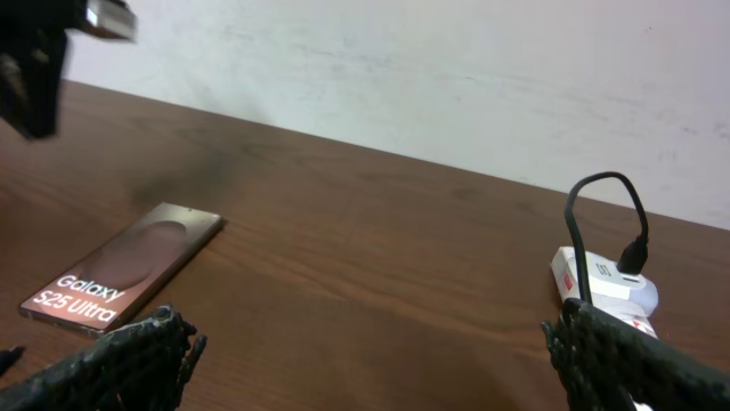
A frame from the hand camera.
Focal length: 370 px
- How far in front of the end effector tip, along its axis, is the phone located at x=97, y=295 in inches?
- The forward offset of the phone located at x=97, y=295 from the gripper's fingertips along the tool axis is 6.0 inches.
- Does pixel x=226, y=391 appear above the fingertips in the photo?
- No.
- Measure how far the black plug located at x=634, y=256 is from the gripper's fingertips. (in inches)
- The Euclidean distance from the gripper fingertips to the black plug located at x=634, y=256 is 12.4 inches.
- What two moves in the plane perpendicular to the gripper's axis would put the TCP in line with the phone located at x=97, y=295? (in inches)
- Aligning the claw with the phone located at x=97, y=295 in the end effector's frame takes 8.0 inches left and 4.3 inches down.
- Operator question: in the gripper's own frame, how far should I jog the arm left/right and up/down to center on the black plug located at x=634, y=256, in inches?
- Aligning the claw with the black plug located at x=634, y=256 in gripper coordinates takes 9.0 inches right and 3.9 inches down.
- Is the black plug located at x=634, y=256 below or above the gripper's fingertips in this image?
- In the image, the black plug located at x=634, y=256 is above the gripper's fingertips.
